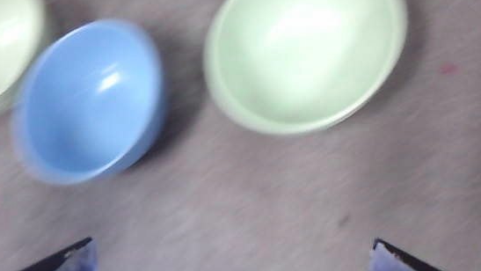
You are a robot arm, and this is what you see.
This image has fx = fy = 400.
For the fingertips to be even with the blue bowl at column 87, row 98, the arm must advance 28 centimeters.
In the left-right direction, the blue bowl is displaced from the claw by 15 centimeters left.
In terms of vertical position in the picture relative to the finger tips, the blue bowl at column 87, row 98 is further up.
